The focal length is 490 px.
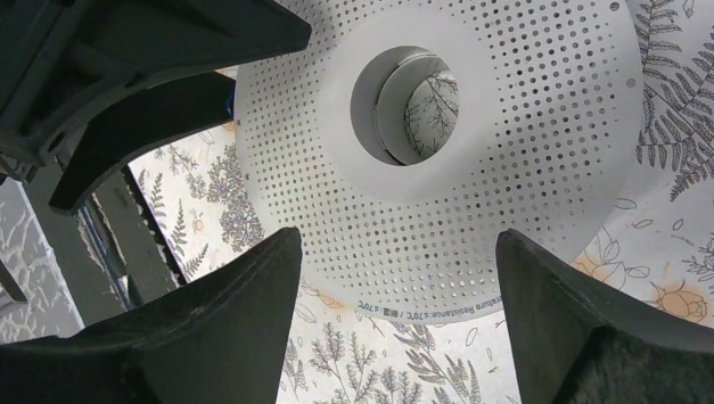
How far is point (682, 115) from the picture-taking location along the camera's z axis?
22.0cm

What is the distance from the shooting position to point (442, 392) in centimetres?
29.3

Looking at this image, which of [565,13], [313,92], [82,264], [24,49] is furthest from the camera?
[82,264]

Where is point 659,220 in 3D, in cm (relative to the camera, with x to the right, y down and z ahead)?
(14.8, 0.9, 22.8)

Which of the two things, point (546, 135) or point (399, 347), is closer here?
point (546, 135)

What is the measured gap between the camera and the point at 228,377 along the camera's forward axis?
3.63 inches

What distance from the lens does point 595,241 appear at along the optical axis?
24.4 centimetres

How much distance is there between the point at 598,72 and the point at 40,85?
0.192 metres

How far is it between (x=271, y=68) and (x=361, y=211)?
0.090 m

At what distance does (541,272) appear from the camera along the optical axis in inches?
4.04

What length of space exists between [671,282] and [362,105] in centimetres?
17.5

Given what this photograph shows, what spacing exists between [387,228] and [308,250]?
0.047 metres

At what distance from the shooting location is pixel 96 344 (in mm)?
66

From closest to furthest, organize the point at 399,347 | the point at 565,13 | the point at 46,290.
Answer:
the point at 565,13
the point at 399,347
the point at 46,290

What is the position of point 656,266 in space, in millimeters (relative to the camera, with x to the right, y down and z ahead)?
(147, 32, 230)

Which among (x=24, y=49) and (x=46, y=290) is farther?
(x=46, y=290)

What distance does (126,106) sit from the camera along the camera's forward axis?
0.270m

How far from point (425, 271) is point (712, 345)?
162 mm

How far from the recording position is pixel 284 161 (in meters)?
0.257

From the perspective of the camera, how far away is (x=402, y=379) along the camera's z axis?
306mm

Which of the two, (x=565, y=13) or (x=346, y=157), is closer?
(x=565, y=13)

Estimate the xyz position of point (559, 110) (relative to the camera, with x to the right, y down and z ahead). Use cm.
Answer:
(8.0, -3.6, 18.7)

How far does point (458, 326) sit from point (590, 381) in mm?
215
